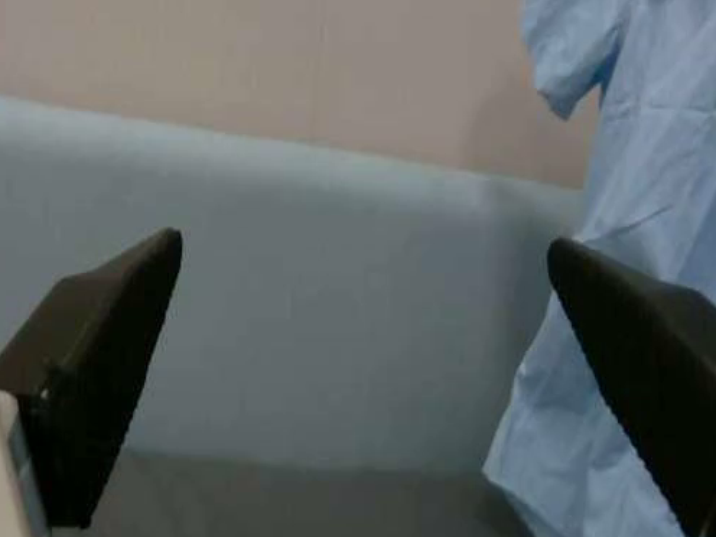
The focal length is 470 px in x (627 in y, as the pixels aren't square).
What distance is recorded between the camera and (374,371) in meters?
0.759

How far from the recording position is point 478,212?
726 mm

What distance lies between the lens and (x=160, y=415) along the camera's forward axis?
0.735 meters

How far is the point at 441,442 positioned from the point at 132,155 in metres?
0.597

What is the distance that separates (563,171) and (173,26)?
67.0 cm

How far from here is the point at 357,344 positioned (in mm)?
743

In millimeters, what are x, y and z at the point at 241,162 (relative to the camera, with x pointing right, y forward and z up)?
(-171, 674, 116)

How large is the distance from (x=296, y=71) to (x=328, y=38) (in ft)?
0.205

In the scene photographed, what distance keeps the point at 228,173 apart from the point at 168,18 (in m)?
0.197

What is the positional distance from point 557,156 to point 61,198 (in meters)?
0.803

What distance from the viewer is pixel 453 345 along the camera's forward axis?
30.02 inches

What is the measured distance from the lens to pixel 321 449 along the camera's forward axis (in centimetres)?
78.5

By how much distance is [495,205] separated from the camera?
2.402 ft

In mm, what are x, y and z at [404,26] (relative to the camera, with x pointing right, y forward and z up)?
(73, 739, 286)

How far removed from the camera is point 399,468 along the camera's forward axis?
809 millimetres

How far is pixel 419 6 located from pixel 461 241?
284mm

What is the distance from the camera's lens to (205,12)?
673 mm

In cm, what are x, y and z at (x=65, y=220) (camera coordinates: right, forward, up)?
(-43.1, 65.8, 5.3)
